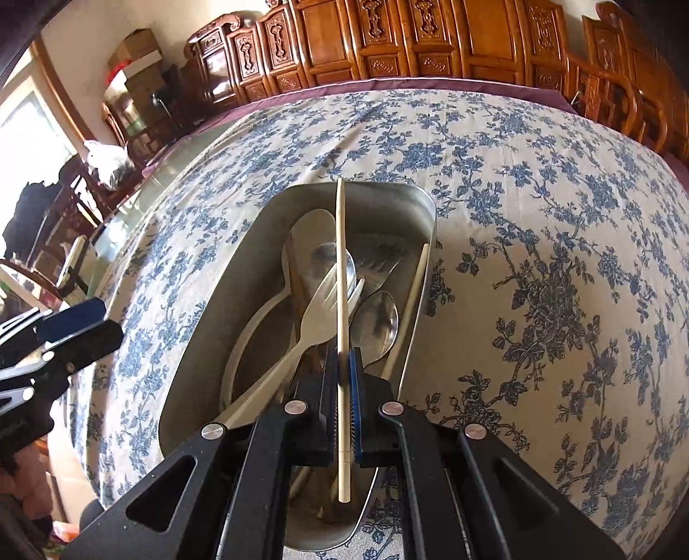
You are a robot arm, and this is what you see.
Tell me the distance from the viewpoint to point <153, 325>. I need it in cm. 23.2 centimetres
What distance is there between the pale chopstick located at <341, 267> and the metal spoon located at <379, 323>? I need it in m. 0.041 metres
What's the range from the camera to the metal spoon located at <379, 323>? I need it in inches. 6.3 inches
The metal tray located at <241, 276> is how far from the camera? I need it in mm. 171 millimetres
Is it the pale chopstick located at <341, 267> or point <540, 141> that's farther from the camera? Point <540, 141>
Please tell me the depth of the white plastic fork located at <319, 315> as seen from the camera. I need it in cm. 16.0 centimetres
